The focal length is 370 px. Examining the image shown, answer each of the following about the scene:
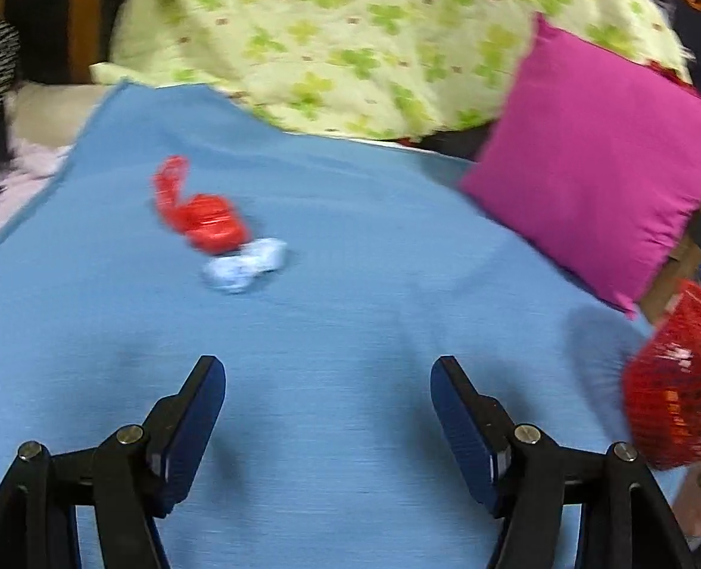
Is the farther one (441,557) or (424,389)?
(424,389)

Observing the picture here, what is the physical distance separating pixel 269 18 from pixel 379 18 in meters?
0.299

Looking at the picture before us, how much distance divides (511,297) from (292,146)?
45.4cm

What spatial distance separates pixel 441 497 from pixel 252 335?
20.4cm

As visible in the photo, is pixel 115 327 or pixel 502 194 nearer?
pixel 115 327

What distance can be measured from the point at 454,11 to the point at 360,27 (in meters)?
0.259

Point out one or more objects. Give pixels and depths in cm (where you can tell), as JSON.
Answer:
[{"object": "crumpled red plastic wrapper", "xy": [201, 215], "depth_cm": 36.1}, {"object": "red mesh basket", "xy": [689, 388]}, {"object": "blue blanket", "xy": [356, 324], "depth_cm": 34.4}, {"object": "magenta pillow", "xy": [606, 169], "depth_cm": 39.9}]

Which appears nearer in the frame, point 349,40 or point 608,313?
point 608,313

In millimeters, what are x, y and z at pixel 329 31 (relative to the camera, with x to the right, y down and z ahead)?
(-44, -666, 800)

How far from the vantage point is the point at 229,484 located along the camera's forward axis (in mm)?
208

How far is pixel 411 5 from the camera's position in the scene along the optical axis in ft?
2.579

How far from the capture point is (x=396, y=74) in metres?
0.852

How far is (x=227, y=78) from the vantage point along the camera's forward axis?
2.439 feet

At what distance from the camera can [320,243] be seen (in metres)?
0.429

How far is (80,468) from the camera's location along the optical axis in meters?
0.060

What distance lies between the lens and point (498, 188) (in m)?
0.556

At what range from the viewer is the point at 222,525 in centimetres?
18.5

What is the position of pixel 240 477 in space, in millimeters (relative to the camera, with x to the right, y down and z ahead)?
(-71, 130, 213)
